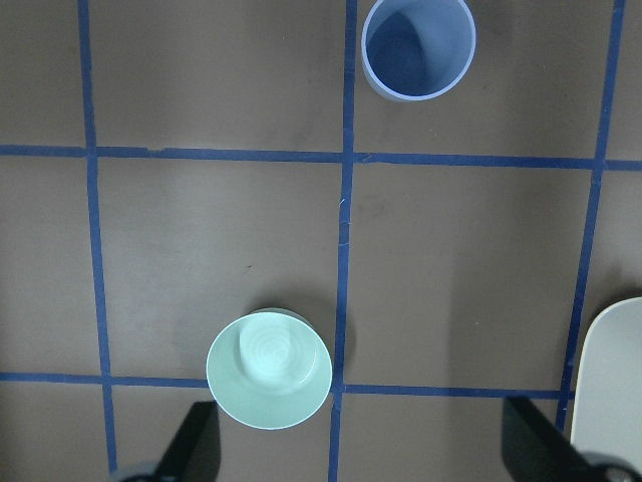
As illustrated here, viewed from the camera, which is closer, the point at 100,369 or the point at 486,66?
the point at 486,66

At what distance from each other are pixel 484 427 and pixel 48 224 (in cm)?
49.3

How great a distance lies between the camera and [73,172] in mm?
449

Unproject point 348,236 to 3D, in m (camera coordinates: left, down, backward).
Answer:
(-0.025, -0.004, -0.457)

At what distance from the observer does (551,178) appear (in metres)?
0.441

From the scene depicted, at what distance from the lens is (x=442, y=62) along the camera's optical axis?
38.5cm

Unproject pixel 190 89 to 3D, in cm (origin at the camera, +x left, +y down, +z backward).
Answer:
(12.3, -14.0, -43.1)

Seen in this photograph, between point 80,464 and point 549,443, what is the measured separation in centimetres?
55.2

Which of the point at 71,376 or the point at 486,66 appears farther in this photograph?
the point at 71,376

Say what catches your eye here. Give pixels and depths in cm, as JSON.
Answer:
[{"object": "mint-green bowl", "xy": [268, 369], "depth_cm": 48.7}]

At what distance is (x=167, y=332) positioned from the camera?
1.580ft

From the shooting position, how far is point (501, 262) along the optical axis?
18.08 inches

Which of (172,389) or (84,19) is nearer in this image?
(84,19)

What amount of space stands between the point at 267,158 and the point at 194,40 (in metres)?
0.123

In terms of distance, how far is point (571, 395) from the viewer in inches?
19.20

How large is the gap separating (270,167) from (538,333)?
0.317m

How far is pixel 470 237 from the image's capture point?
45.5 cm

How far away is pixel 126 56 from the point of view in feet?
1.399
